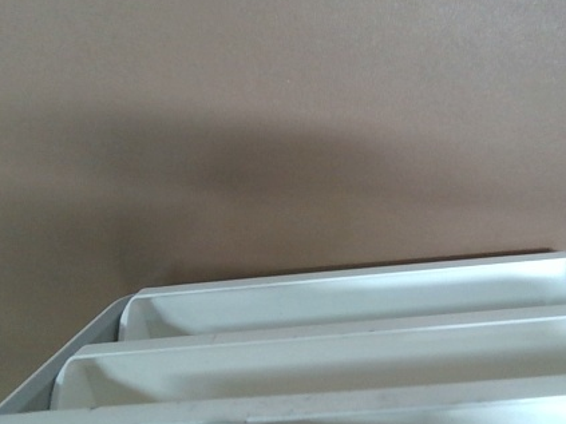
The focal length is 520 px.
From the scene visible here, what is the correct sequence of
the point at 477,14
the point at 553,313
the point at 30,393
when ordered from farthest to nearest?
the point at 477,14, the point at 30,393, the point at 553,313

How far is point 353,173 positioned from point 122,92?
0.433ft

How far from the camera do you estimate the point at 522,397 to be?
14.1 cm

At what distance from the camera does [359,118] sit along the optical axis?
279 millimetres

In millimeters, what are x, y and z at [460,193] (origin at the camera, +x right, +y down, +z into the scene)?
(99, -10, 280)

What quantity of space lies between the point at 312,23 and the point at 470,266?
15.2cm

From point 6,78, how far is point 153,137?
84 mm

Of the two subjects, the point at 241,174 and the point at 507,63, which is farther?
the point at 241,174

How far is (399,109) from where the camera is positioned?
27.4 centimetres

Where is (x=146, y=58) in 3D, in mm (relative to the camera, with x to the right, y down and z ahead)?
(-70, -80, 287)

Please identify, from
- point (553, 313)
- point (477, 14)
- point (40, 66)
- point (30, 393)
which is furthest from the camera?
point (40, 66)

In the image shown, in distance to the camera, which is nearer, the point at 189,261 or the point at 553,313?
the point at 553,313

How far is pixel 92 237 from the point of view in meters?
0.321

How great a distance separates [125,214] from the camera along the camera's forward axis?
314 mm

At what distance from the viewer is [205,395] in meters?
0.237

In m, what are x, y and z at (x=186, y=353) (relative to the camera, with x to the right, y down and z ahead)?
(-0.044, 0.065, 0.237)

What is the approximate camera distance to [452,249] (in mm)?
290

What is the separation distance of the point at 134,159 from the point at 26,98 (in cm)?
6.5

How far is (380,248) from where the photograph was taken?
29.6 cm

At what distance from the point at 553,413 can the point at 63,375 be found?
0.204 meters

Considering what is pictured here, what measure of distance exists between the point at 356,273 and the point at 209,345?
0.309ft

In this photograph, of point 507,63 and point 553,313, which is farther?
point 507,63

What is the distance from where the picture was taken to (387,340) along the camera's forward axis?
21.7cm
